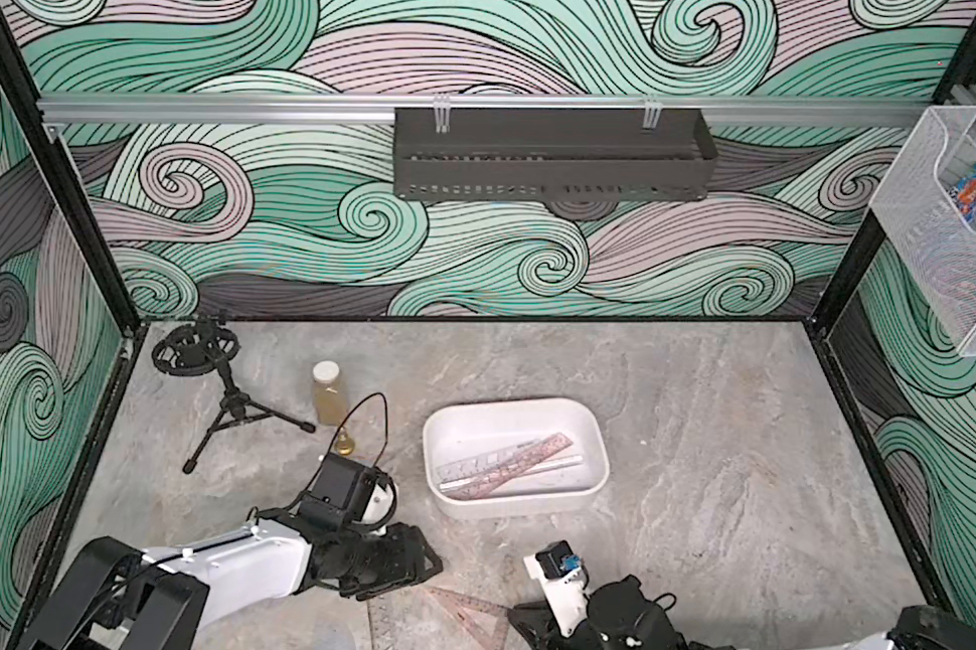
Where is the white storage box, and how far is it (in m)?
(482, 455), 1.058 m
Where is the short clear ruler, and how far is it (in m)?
(470, 462), 1.054 m
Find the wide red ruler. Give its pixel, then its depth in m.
(481, 484), 1.017 m
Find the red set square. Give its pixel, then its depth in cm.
(488, 622), 90.0 cm
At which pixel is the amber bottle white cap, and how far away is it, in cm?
(330, 391), 104.3 cm
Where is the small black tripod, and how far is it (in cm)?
(197, 348), 87.5 cm
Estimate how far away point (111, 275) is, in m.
1.18
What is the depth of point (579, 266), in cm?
121.0
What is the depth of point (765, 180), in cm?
107.8
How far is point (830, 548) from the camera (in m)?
0.98
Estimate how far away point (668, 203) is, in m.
1.12
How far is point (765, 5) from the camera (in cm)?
88.6
